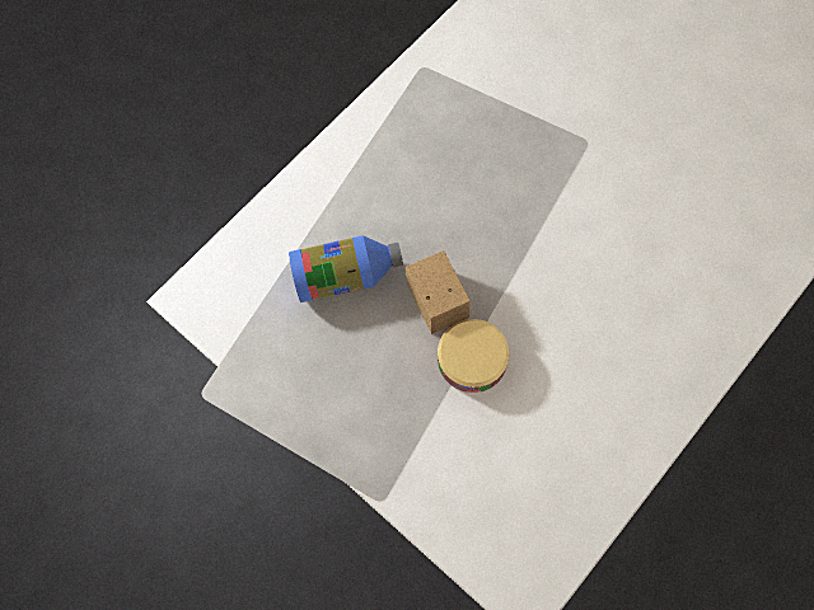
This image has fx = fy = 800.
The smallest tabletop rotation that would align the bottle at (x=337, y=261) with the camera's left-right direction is 13°.
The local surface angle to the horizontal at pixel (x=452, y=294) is 1°.
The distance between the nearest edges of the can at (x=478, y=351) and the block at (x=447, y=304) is 0.3 inches.
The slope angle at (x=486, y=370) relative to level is 0°.
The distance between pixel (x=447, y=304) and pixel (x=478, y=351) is 2.7 inches.
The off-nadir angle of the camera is 21°.
